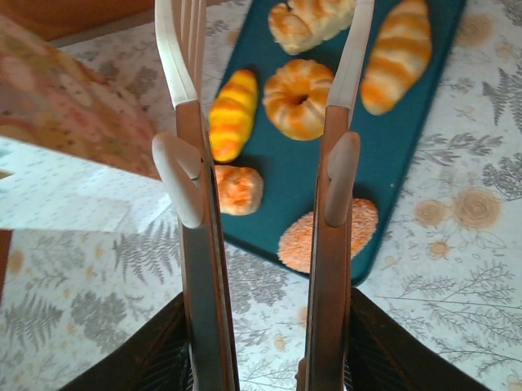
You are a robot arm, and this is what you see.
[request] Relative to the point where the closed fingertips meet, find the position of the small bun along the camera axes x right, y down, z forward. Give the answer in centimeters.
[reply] [-2.7, -4.2, 27.3]
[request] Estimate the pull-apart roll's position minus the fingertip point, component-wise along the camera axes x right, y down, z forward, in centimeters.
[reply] [5.9, -24.1, 27.2]
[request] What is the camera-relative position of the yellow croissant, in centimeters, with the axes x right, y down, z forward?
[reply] [-3.7, -10.5, 39.7]
